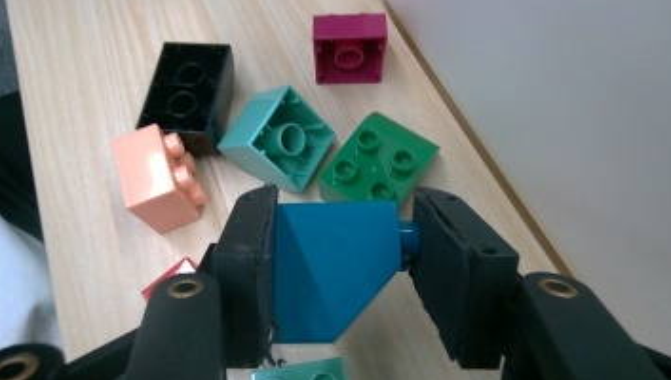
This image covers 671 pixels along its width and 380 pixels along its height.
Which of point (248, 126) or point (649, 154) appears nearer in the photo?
point (649, 154)

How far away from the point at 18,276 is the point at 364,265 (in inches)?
7.48

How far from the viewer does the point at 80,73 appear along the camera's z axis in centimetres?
20.8

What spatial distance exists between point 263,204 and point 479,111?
110 millimetres

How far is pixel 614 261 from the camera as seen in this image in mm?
132

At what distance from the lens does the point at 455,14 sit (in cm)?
15.6

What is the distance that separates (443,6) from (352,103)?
58 millimetres

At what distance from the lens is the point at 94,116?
0.645 feet

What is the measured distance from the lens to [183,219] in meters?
0.169

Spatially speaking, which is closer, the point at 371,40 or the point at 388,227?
the point at 388,227

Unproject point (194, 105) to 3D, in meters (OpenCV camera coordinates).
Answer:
(-0.061, -0.036, 0.174)

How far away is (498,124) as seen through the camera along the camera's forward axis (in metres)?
0.158

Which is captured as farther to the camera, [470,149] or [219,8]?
[219,8]

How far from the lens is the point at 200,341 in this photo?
56mm

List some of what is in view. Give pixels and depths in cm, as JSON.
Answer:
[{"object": "blue sloped plastic brick", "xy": [331, 268], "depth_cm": 9.7}, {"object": "desk", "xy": [97, 40], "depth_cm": 21.6}]

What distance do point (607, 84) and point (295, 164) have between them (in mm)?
110

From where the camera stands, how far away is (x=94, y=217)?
176mm

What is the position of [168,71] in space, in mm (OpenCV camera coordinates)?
(-76, -54, 182)
